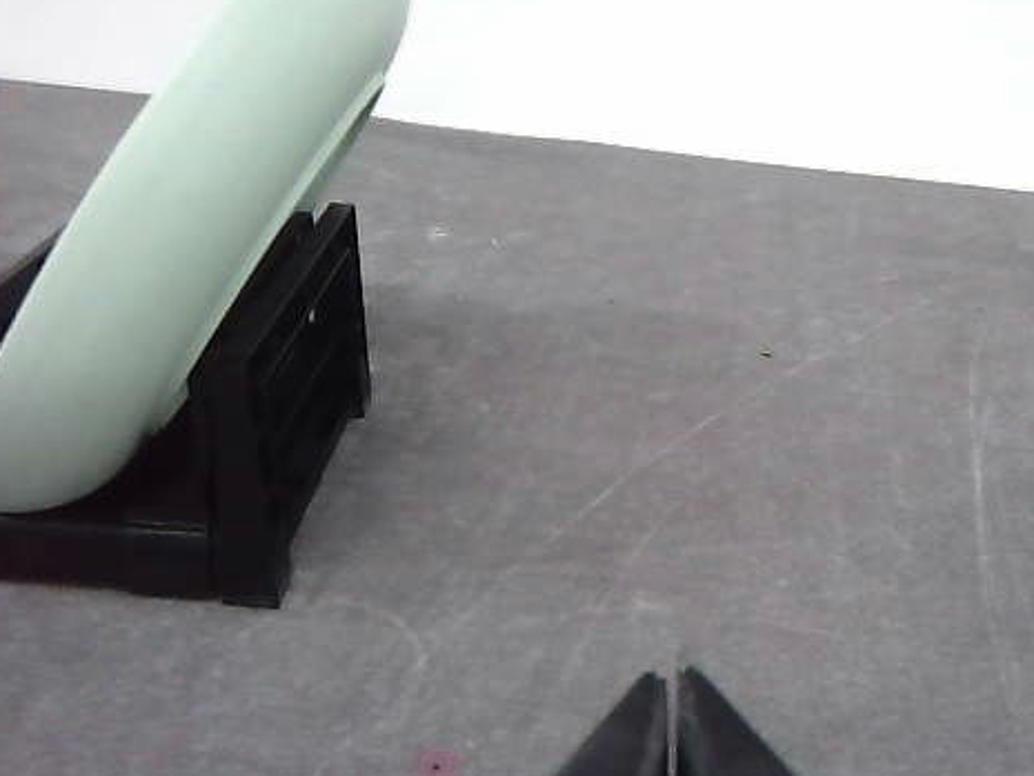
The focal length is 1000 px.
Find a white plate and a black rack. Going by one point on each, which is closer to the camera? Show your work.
White plate: at (256, 121), depth ≈ 21.0 cm
Black rack: at (201, 512), depth ≈ 28.0 cm
Compare the depths: 21.0 < 28.0
Answer: white plate
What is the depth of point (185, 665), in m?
0.267
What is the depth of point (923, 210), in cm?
64.8
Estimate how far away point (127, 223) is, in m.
0.199
